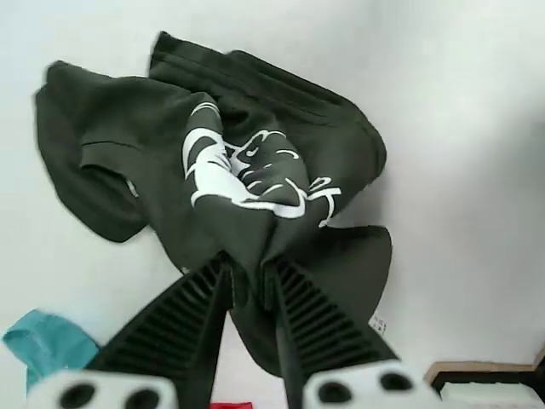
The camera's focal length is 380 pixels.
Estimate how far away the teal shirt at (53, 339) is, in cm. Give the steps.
Physical span ≈ 5.3 cm
Edge pixels: (17, 357), (80, 327)
Span in pixels = √((80 − 17)² + (357 − 327)²) = 70 px
Distance = focal length × physical span ÷ span in pixels = 380 × 5.3 ÷ 70 = 28.8 cm
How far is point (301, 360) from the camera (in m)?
0.085
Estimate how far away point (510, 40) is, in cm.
23.3
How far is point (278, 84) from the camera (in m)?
0.229
